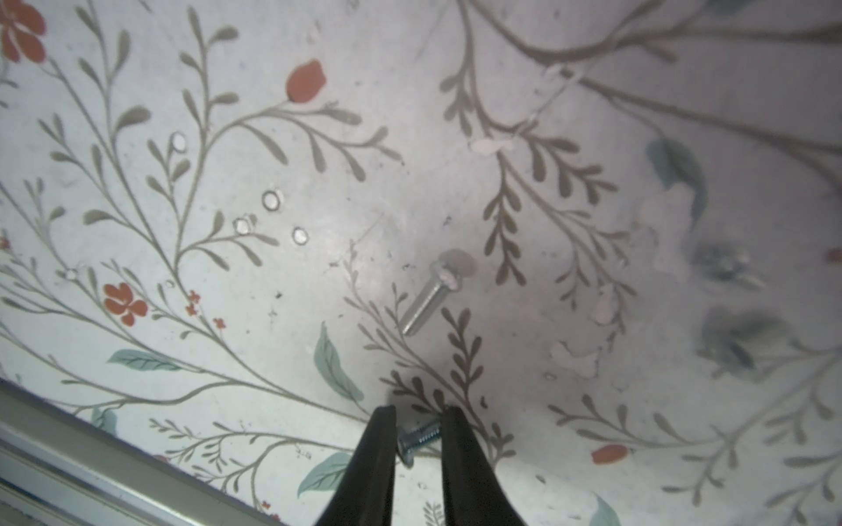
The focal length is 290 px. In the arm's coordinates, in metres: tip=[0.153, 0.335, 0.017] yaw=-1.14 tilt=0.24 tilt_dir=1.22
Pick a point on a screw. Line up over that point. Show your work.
Screw: at (445, 282)
Going straight down, the gripper lands at: (421, 414)
Offset right in the image ~ 0.007 m
Offset up in the image ~ 0.045 m
Image right, in the arm's axes = (cos(yaw), sin(yaw)) = (cos(-1.14), sin(-1.14)) = (0.418, -0.909)
Image up, in the arm's axes = (-sin(yaw), cos(yaw)) = (0.909, 0.418)
Move = offset right * image right + offset up * image up = 0.007 * (0.418, -0.909) + 0.045 * (0.909, 0.418) = (0.044, 0.012) m
Target = tip + move = (0.153, 0.335) + (0.044, 0.012) = (0.197, 0.347) m
Distance to move = sqrt(0.044**2 + 0.012**2) = 0.046 m
Lined up to begin with (within 0.02 m)? 0.046 >= 0.02, so no
